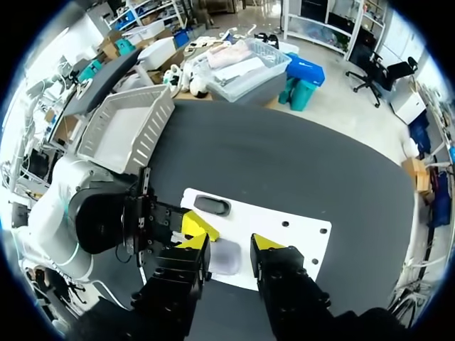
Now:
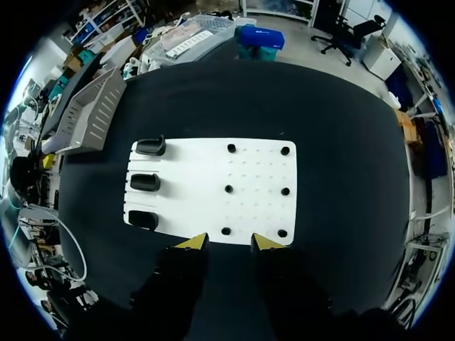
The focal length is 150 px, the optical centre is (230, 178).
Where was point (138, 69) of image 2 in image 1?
[180, 80]
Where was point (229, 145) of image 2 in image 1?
[284, 222]
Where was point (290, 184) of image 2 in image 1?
[319, 256]
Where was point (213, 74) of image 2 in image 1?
[274, 133]
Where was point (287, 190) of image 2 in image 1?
[316, 260]
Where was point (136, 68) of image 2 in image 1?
[177, 78]
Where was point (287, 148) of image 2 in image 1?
[325, 230]
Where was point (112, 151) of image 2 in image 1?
[155, 185]
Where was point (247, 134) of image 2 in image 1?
[298, 210]
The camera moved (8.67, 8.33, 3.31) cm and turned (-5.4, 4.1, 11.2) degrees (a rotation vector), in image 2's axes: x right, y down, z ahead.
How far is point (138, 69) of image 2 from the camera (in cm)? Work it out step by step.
Same point in image 1: (180, 80)
Lens distortion: too large to triangulate
Depth by eye ~ 56.3 cm
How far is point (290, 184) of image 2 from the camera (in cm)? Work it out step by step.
Same point in image 1: (319, 256)
Lens distortion: too large to triangulate
Depth by eye ~ 20.9 cm
